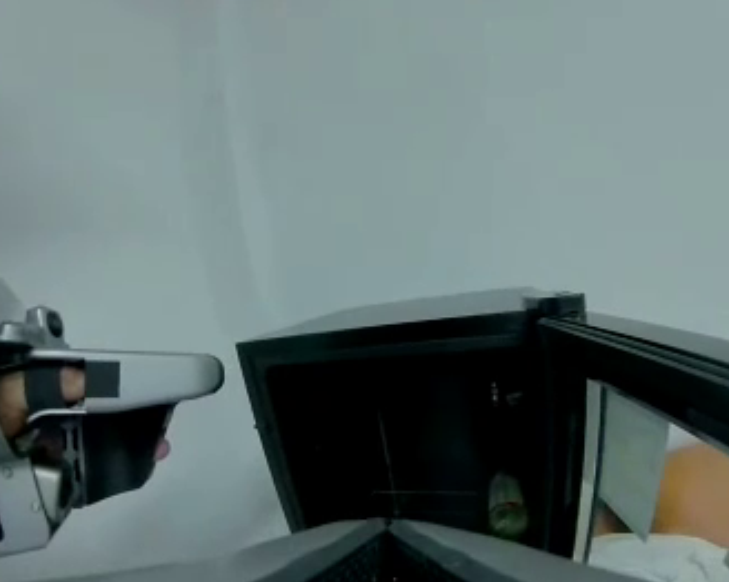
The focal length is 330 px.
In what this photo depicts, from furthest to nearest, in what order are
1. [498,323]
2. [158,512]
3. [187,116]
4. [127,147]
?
[187,116], [127,147], [158,512], [498,323]

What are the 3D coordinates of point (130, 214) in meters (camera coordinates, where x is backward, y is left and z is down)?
(-0.644, 0.486, -0.176)

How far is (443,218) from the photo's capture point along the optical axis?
2.114 feet

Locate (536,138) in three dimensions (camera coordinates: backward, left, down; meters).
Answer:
(-0.568, -0.307, -0.292)

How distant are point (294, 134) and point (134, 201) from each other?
367 mm

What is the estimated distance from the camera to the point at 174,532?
540mm

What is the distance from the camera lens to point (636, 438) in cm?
17.0

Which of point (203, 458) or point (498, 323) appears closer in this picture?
point (498, 323)

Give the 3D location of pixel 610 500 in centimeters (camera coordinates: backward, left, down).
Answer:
(-19.3, -19.9, 16.1)

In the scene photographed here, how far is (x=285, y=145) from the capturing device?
0.743 meters

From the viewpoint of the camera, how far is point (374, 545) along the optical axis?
0.268 ft

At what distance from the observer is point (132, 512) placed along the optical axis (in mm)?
482

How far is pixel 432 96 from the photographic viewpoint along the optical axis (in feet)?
2.064

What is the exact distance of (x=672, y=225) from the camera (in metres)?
0.486

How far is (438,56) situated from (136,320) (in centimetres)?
78.6

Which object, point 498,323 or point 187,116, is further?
point 187,116

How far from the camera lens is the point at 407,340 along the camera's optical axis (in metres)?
0.331

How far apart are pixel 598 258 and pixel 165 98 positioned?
3.390 feet

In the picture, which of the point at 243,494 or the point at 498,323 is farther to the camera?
the point at 243,494

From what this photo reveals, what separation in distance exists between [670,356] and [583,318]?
0.104m

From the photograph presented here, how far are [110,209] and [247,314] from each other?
0.364m

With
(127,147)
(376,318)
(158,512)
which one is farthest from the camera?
(127,147)

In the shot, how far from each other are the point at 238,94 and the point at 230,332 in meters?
0.572
